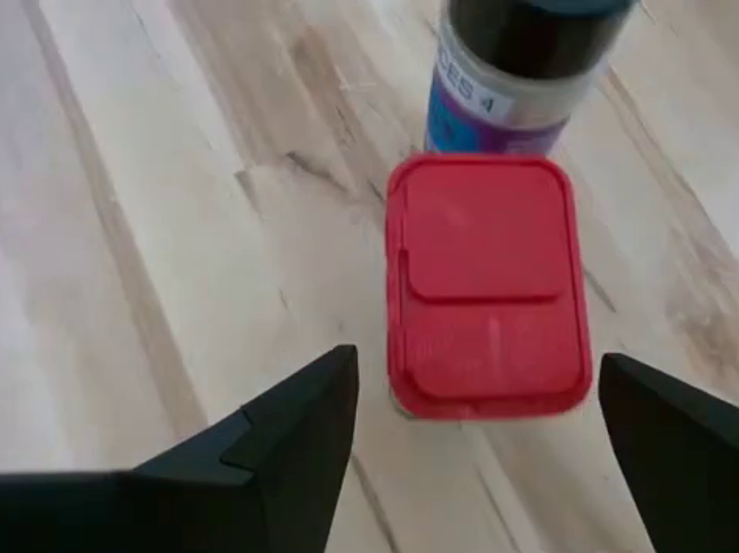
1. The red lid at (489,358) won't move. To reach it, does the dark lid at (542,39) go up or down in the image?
down
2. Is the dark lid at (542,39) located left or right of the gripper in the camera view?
right
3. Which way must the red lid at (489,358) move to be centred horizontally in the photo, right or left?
left
